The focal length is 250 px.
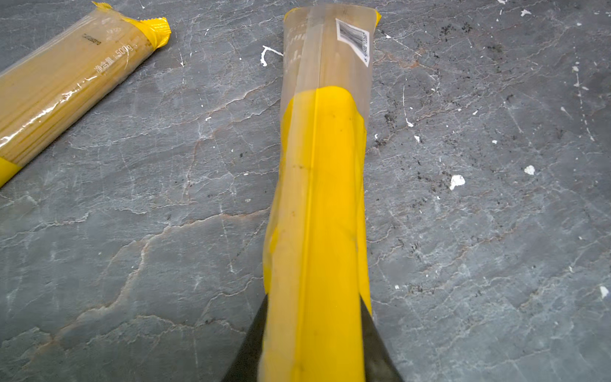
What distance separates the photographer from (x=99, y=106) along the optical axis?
211mm

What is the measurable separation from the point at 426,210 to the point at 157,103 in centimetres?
22.4

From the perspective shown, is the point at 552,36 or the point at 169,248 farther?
the point at 552,36

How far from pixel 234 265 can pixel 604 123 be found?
281 millimetres

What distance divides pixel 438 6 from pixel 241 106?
0.713 feet

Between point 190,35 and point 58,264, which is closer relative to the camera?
point 58,264

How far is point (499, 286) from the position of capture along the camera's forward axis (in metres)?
0.14

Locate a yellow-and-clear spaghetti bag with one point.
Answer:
(321, 171)

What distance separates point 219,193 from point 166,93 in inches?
4.20

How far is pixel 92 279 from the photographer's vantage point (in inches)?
6.33

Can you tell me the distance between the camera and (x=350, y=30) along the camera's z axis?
145 millimetres

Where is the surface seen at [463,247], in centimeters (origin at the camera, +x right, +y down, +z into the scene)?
(9.6, 3.2, 15.2)

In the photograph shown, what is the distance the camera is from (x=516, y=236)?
0.15m

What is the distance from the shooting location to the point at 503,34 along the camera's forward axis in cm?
21.3

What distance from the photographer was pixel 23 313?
0.514ft

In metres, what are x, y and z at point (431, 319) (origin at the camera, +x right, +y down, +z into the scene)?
(0.069, 0.065, 0.141)

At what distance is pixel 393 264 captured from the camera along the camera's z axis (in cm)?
15.1

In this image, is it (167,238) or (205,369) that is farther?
(167,238)
